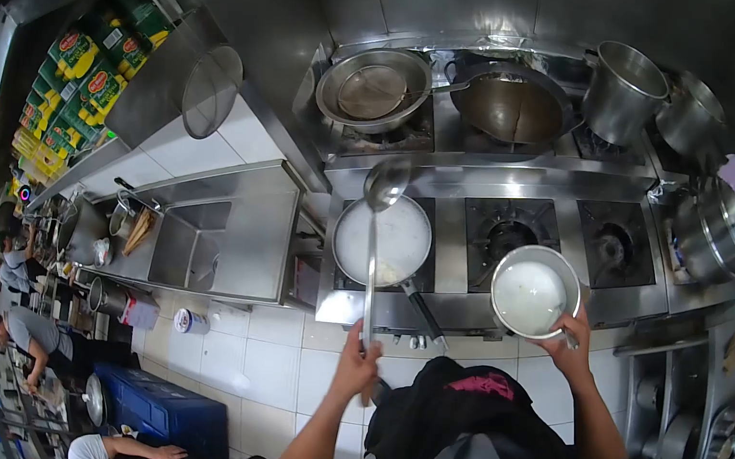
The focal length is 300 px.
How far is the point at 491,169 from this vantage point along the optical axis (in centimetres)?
97.3

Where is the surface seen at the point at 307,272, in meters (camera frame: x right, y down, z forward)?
(-0.293, 0.208, 1.414)

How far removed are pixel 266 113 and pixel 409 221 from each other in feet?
1.595

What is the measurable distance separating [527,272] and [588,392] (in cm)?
27.2

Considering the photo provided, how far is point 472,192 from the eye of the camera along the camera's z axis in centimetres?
107.3

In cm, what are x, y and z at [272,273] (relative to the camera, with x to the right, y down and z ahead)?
(-29.3, 13.5, 87.0)

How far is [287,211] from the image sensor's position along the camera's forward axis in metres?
0.956

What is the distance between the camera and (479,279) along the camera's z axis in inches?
31.05

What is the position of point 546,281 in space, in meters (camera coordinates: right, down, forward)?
(0.353, 0.101, 0.502)

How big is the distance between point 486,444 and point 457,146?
2.751 ft

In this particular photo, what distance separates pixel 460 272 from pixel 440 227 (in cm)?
15.7

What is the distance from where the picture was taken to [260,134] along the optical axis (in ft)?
3.348

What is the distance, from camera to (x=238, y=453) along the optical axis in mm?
1254

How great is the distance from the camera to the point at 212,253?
4.301 ft

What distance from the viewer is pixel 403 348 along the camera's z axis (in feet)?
3.921

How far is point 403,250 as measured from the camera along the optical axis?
786mm

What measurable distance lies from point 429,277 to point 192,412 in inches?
56.77
